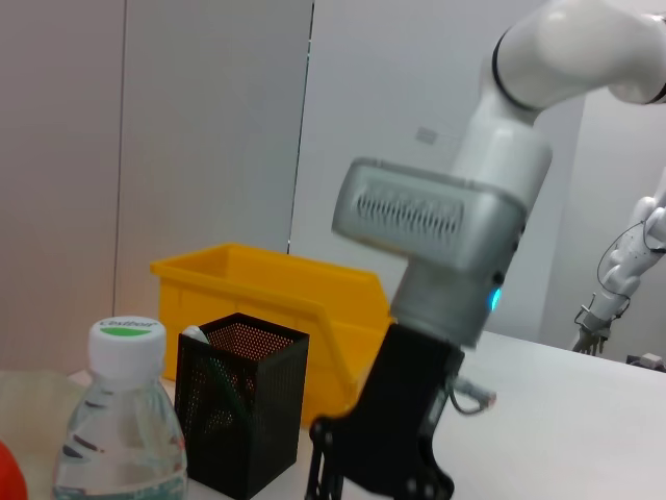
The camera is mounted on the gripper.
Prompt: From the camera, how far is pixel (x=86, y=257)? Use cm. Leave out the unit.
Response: 60.8

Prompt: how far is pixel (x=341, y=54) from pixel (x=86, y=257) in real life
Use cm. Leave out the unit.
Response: 51.7

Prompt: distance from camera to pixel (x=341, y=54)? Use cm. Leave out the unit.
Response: 94.6

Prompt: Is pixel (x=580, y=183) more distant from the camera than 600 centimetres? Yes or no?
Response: no

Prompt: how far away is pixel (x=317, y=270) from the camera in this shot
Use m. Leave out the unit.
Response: 0.669

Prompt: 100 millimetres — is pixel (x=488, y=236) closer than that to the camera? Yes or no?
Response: no

